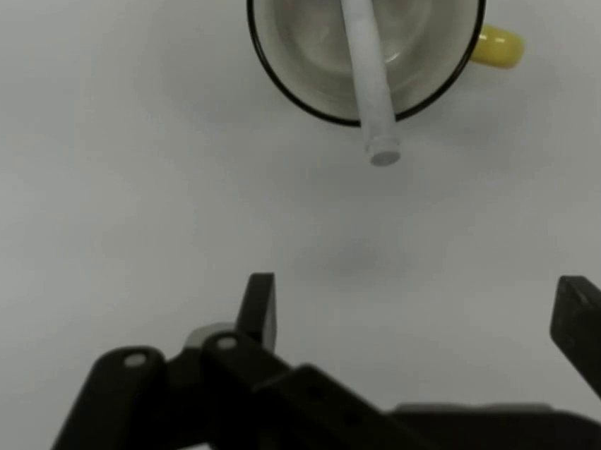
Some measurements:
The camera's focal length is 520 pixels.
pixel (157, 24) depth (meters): 0.300
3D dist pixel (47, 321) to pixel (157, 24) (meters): 0.236
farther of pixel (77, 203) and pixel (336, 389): pixel (77, 203)
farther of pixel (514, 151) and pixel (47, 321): pixel (47, 321)
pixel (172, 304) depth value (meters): 0.382
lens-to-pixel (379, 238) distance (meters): 0.349
